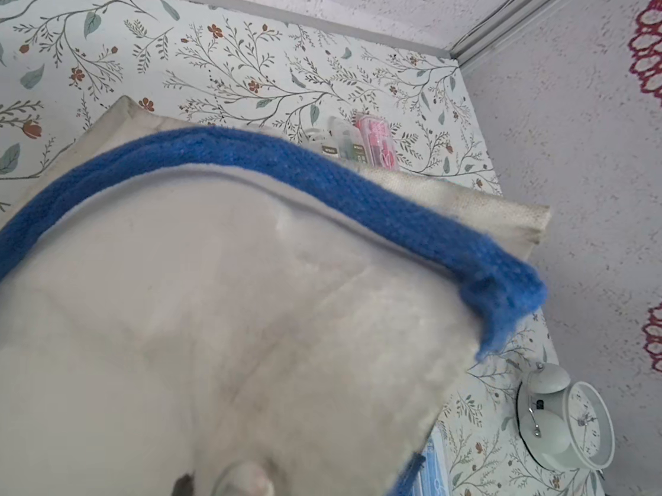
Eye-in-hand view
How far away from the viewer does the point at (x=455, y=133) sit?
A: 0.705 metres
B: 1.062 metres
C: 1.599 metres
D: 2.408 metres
A
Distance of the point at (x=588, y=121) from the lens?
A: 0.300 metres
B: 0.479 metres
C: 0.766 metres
C
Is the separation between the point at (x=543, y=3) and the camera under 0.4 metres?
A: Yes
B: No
B
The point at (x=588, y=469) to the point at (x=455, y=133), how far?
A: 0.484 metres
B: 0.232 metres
A
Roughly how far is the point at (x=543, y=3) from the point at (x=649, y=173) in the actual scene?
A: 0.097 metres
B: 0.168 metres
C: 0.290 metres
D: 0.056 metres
C
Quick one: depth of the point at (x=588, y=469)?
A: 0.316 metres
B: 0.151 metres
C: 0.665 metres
C
